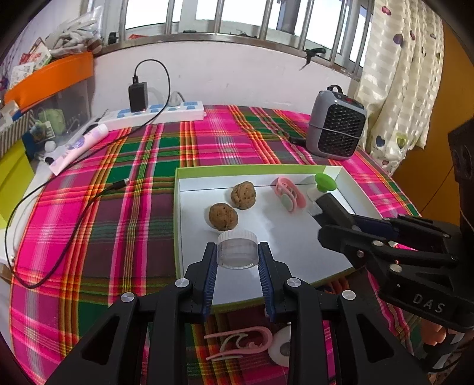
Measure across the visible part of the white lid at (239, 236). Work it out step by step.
True span ≈ 2.4 cm
Opposite edges: (218, 236), (256, 236)
Span in the image = 256 − 218 = 38 px
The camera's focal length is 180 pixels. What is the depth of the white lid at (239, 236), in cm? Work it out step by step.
Distance from the camera = focal length × true span ÷ span in the image = 180 × 2.4 ÷ 38 = 11.4 cm
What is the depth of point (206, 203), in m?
0.204
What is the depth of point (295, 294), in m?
0.069
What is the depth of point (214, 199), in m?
0.209
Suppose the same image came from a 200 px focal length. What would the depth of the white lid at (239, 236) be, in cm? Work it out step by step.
Distance from the camera = focal length × true span ÷ span in the image = 200 × 2.4 ÷ 38 = 12.6 cm
